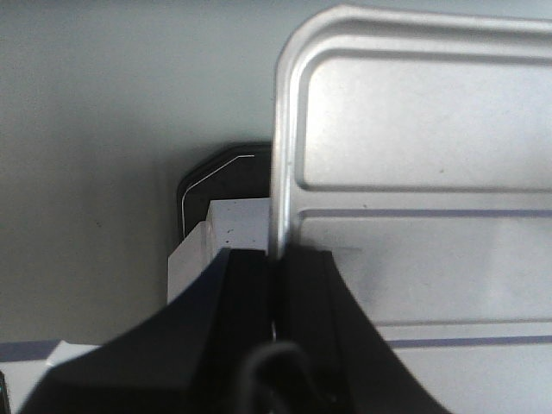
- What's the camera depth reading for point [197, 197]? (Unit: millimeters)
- roughly 891 millimetres
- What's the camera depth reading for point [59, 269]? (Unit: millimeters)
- roughly 1042 millimetres
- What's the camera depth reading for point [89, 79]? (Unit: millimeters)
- roughly 908 millimetres
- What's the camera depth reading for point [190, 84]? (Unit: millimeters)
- roughly 904 millimetres
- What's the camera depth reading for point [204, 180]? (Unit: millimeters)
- roughly 855 millimetres
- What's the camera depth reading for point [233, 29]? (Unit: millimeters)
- roughly 915 millimetres
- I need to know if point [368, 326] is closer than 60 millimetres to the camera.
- no
